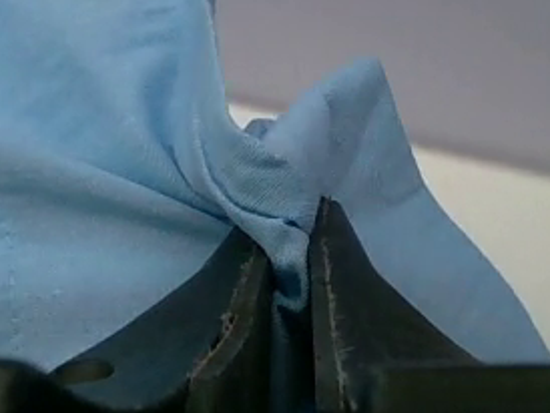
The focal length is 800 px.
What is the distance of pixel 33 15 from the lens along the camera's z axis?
191 millimetres

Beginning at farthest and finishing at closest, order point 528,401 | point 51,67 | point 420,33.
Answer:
point 420,33, point 51,67, point 528,401

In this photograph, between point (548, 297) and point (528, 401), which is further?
point (548, 297)

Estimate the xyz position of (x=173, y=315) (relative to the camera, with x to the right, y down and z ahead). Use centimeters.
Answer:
(-1.2, 1.3, 9.6)

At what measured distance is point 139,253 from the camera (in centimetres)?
15.5

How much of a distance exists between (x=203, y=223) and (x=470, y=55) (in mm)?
563

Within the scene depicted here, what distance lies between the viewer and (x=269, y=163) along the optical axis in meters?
0.134

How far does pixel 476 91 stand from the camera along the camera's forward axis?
0.696m

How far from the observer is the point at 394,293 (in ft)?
0.325

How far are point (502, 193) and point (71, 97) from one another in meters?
0.631

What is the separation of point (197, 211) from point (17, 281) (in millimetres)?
39

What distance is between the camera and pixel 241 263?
0.123m

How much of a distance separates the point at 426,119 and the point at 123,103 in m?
0.618

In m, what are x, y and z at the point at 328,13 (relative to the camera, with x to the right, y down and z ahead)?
(0.048, -0.174, 0.699)

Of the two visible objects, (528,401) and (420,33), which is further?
(420,33)

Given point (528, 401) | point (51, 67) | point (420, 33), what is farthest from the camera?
point (420, 33)

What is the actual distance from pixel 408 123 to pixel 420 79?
65 millimetres

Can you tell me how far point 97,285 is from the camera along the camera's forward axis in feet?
0.506

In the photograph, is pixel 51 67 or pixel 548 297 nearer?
pixel 51 67

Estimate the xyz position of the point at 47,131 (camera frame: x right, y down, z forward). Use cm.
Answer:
(-4.9, -1.7, 17.5)

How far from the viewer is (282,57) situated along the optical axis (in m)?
0.771

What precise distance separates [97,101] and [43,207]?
0.98 inches

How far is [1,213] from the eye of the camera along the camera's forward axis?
164 millimetres
